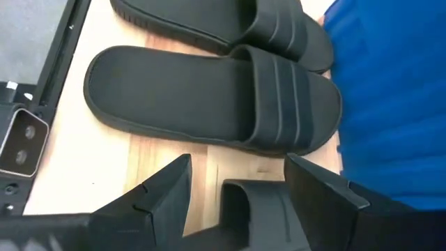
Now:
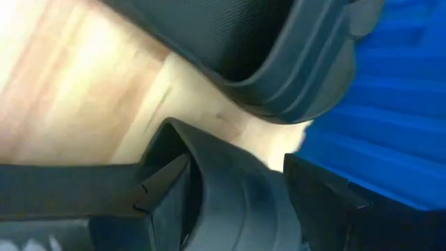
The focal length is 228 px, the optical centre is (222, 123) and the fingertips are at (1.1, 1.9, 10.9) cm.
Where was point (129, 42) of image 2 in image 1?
[183, 151]
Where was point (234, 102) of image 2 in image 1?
[264, 157]
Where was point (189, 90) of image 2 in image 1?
[230, 161]
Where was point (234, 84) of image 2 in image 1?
[250, 141]
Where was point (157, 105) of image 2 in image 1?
[216, 180]
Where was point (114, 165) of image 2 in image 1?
[205, 230]
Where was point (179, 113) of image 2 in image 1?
[230, 177]
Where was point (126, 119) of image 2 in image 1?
[200, 196]
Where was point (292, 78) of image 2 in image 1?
[281, 121]
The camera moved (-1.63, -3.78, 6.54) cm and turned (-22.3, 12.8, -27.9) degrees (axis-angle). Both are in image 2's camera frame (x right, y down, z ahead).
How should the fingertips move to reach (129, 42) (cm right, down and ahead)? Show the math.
In image 1: (183, 151)
Lens distortion: small, but the shift is too small to rely on once the turn is undone
Estimated depth ≈ 13.1 cm
Right of the camera = (x - centre x) × depth / focal length = (129 - 222) × 13.1 / 228 = -5.3 cm
Down from the camera = (y - centre y) × depth / focal length = (42 - 123) × 13.1 / 228 = -4.7 cm
Offset = (right, down, depth) - fingertips = (-5.3, -4.7, 13.1) - (1.1, 1.9, 10.9) = (-6.4, -6.6, 2.2) cm
Would closing now pinch that exact spot? no
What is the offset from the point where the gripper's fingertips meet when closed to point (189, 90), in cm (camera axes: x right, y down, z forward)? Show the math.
In image 1: (230, 161)
Lens distortion: small
Corrected for the turn = (230, 161) rotated by (22.3, -12.8, 27.9) degrees = (182, 61)
Parallax in y = 61 - 90 = -29 px
Pixels from centre = 61 - 123 = -62 px
Depth = (focal length × move down - pixels from centre × move ahead) / parallax = (228 × (-3.78) - (-62) × 6.54) / (-29) = (-861.84 - (-405.48)) / (-29) = -456.36 / (-29) = 15.7 cm
Right of the camera = (x - centre x) × depth / focal length = (189 - 222) × 15.7 / 228 = -2.3 cm
Down from the camera = (y - centre y) × depth / focal length = (90 - 123) × 15.7 / 228 = -2.3 cm
Offset = (right, down, depth) - fingertips = (-2.3, -2.3, 15.7) - (1.1, 1.9, 10.9) = (-3.4, -4.2, 4.8) cm
Would closing now pinch that exact spot? no
